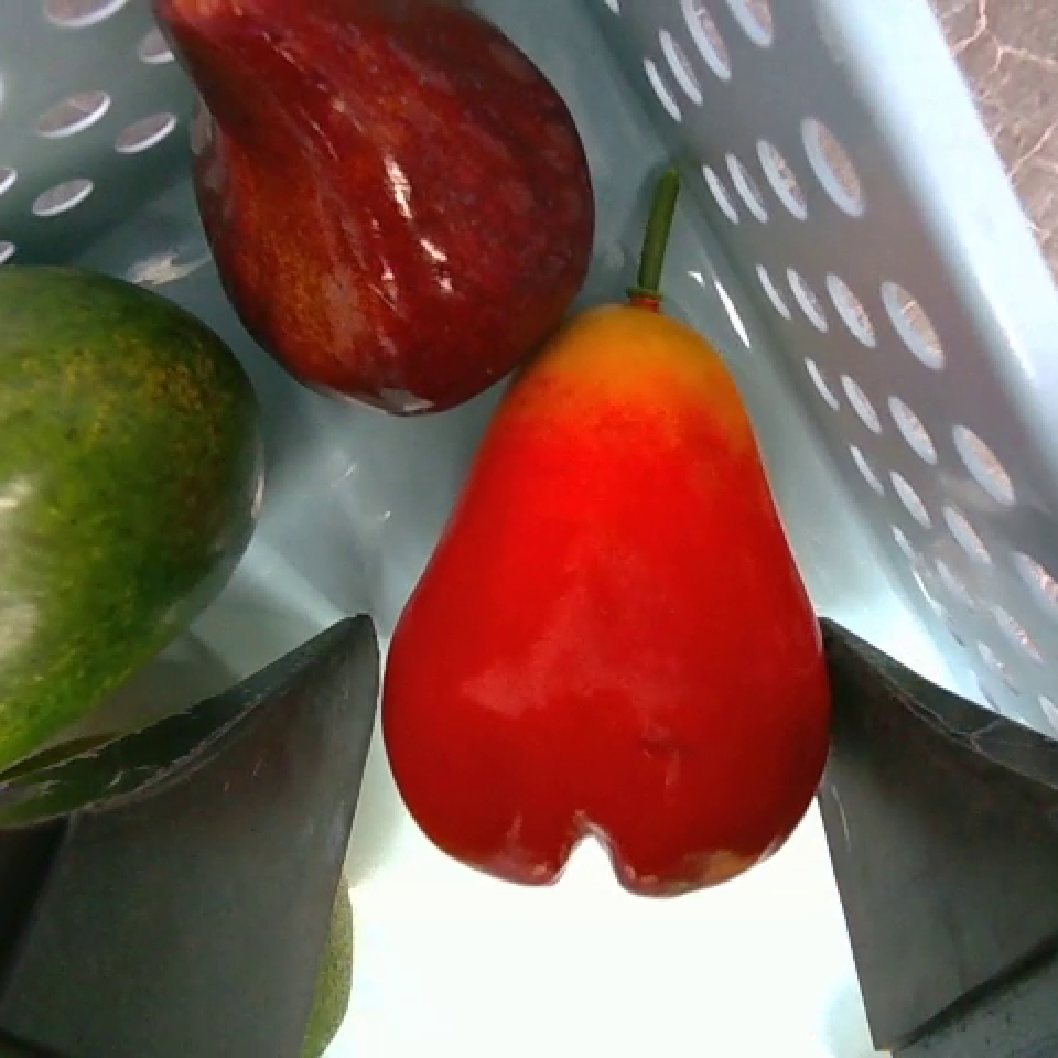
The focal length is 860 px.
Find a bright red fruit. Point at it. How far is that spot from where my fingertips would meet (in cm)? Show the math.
Where the fingertips would meet: at (584, 629), depth ~ 14.9 cm
Bright red fruit: at (607, 574), depth ~ 10.3 cm
Ahead = object depth - fingertip depth = 10.3 - 14.9 = -4.6 cm
Right of the fingertips ~ 0.3 cm
Down from the fingertips ~ -1.2 cm
Distance = sqrt(ahead**2 + right**2 + down**2) = sqrt((-4.6)**2 + 0.3**2 + (-1.2)**2) = 4.8 cm
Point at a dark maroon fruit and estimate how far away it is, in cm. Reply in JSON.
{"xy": [386, 199], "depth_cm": 8.9}
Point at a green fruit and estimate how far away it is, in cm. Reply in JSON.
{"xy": [45, 530], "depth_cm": 9.5}
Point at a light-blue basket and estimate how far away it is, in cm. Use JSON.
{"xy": [882, 265], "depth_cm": 7.6}
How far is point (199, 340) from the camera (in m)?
0.11
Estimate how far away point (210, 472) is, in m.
0.11
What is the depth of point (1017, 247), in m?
0.06
